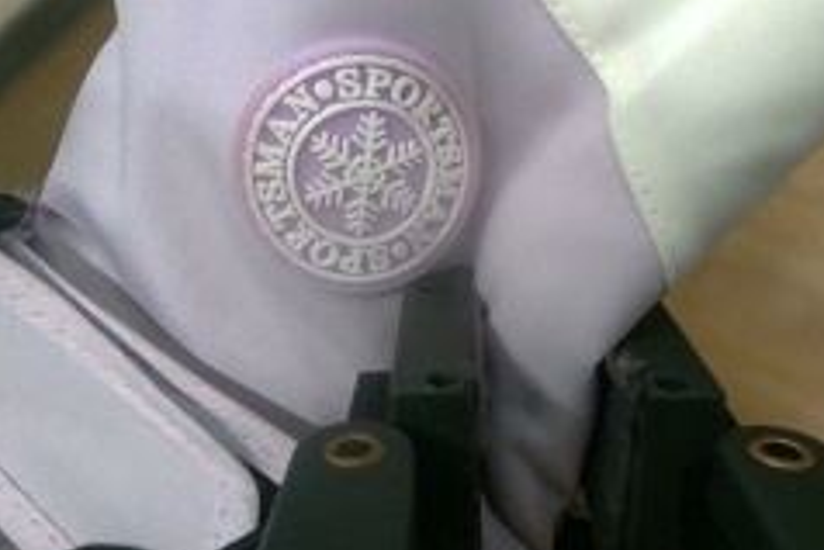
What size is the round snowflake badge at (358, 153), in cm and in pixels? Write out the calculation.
True size ≈ 2.7 cm
Endpoints: (358, 50), (358, 288)
Size in the image = 288 − 50 = 238 px
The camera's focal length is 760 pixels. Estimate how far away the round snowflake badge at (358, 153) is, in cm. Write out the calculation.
Depth = focal length × true size ÷ size in the image = 760 × 2.7 ÷ 238 = 8.6 cm
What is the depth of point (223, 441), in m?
0.087
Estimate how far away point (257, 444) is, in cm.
8.6
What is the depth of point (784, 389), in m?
0.196
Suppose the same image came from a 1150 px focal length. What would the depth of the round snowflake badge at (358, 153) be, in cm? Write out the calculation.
Depth = focal length × true size ÷ size in the image = 1150 × 2.7 ÷ 238 = 13.0 cm
